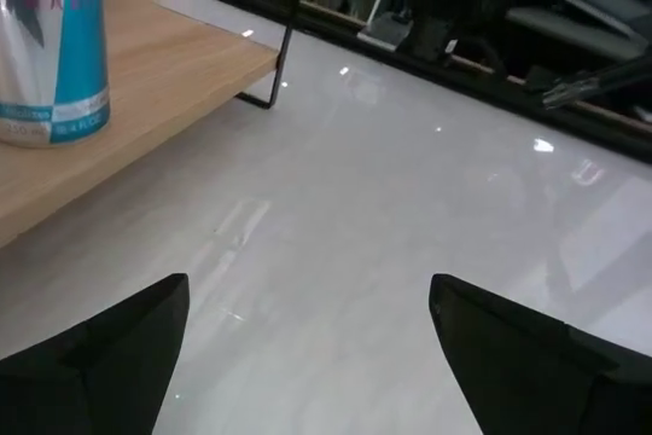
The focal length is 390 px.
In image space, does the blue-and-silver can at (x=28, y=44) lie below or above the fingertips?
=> above
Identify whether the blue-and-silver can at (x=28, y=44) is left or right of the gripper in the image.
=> left
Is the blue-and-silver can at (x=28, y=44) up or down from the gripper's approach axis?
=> up
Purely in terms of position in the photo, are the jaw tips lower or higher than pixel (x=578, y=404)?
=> higher
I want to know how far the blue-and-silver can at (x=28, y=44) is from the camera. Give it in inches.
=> roughly 4.9 inches
